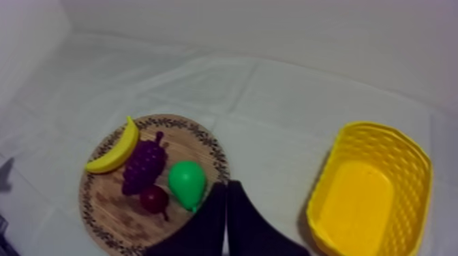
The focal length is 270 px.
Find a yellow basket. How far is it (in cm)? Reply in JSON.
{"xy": [402, 153], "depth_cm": 40.0}
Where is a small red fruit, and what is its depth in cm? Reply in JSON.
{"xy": [153, 198], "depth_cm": 41.3}
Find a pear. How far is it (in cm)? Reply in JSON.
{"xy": [186, 182], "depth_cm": 41.3}
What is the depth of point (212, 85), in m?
0.601
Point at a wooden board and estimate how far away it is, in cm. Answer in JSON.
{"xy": [112, 208], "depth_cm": 44.6}
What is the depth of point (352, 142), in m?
0.433
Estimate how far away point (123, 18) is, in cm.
71.2
